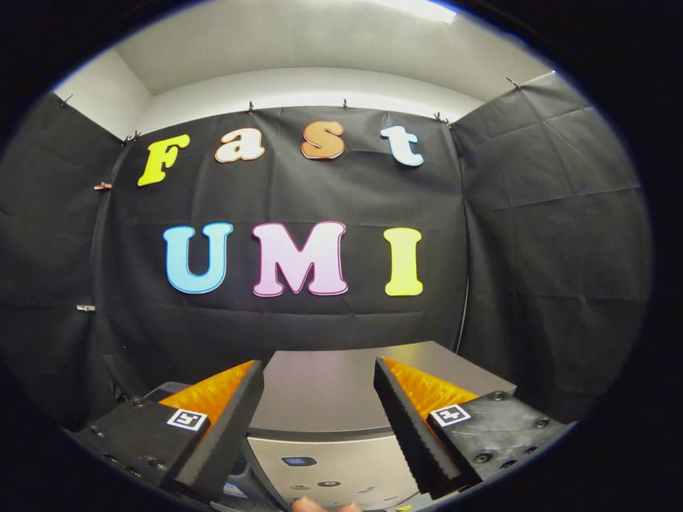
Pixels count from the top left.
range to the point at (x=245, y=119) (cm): 67.6
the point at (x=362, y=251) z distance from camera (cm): 66.5
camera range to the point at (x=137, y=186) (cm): 57.3
